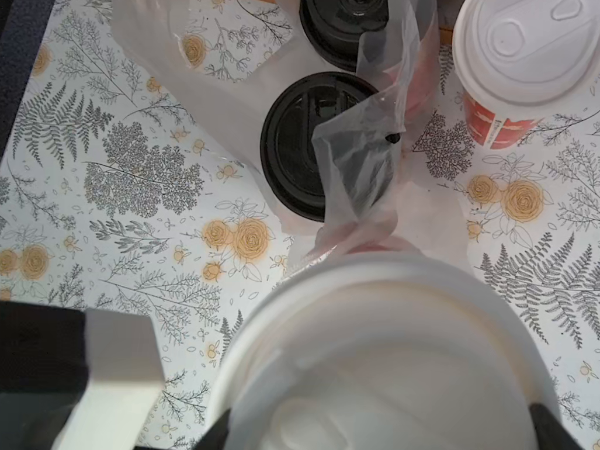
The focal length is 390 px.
proximity winner the held cup at pixel (378,429) vs pixel (204,191) ... The held cup at pixel (378,429)
pixel (107,236) camera distance ... 51.7 centimetres
depth reading for pixel (329,35) ... 24.4 centimetres
